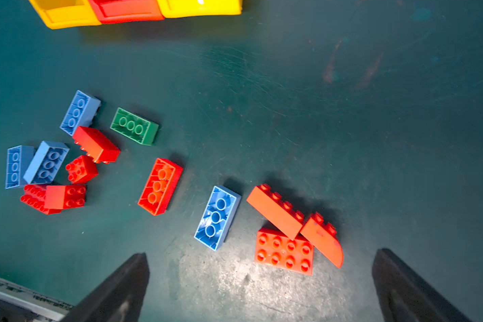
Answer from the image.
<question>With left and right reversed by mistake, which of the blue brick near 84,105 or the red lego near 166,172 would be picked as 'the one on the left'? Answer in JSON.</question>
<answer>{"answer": "the red lego"}</answer>
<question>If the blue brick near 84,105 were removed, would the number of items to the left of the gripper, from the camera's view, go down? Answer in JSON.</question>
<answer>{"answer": "yes"}</answer>
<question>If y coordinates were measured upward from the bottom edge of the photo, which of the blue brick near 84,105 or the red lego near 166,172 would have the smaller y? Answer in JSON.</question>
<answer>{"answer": "the red lego"}</answer>
